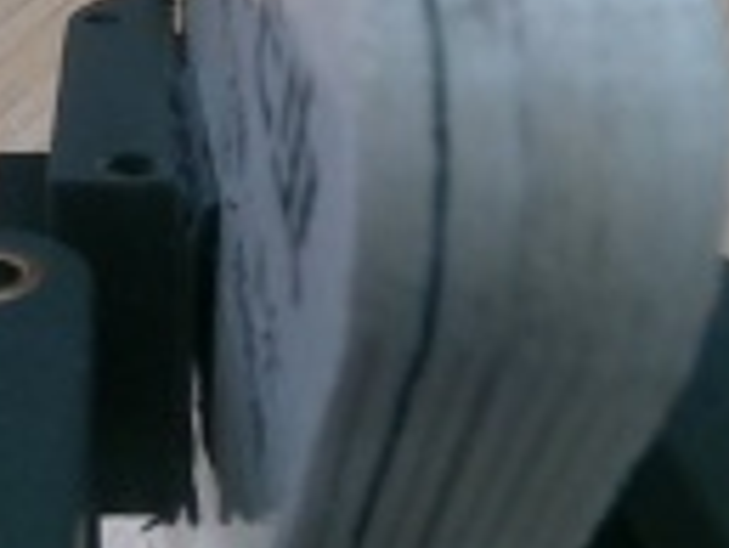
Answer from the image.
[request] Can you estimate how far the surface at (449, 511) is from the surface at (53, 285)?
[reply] Roughly 3.0cm in a straight line.
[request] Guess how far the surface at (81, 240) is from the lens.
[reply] The camera is 8.6cm from the surface at (81, 240).
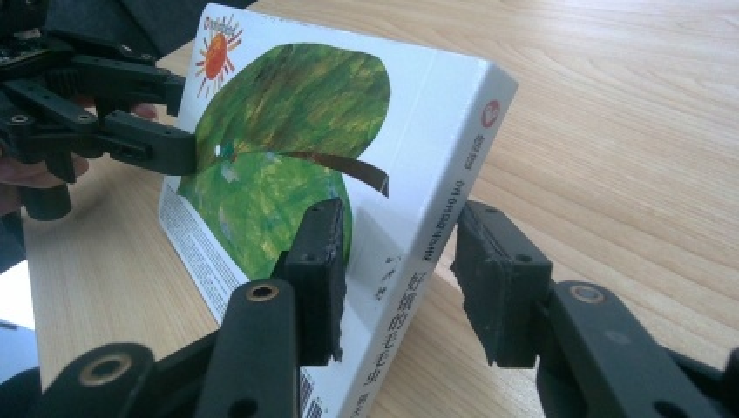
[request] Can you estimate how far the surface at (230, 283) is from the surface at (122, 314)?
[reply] Roughly 8.4cm in a straight line.
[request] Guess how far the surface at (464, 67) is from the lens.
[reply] The camera is 7.9cm from the surface at (464, 67).
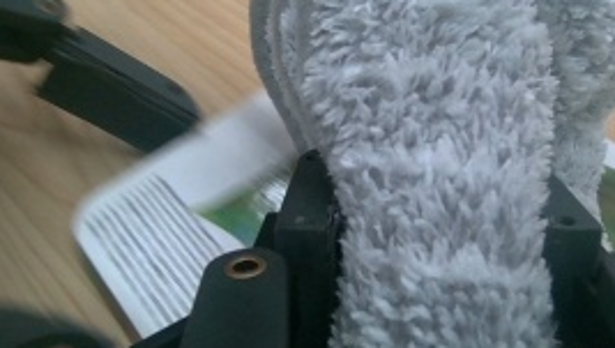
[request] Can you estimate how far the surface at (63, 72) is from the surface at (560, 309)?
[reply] Roughly 12.9cm in a straight line.
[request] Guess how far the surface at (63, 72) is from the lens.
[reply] The camera is 13.8cm from the surface at (63, 72).
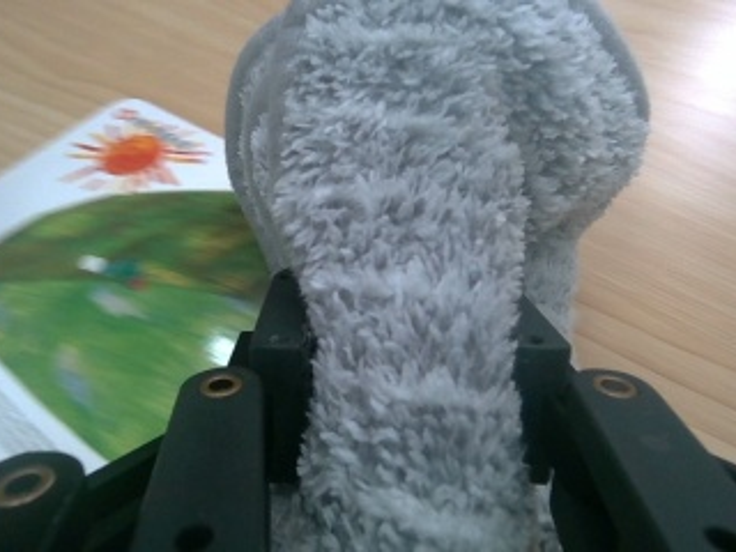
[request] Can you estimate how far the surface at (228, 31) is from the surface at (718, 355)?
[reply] Roughly 24.1cm in a straight line.
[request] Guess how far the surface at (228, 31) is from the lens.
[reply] The camera is 24.2cm from the surface at (228, 31).
